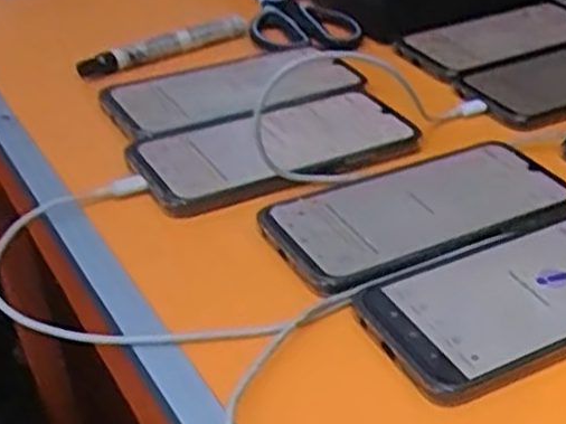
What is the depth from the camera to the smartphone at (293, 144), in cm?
49.2
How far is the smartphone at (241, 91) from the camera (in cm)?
54.0
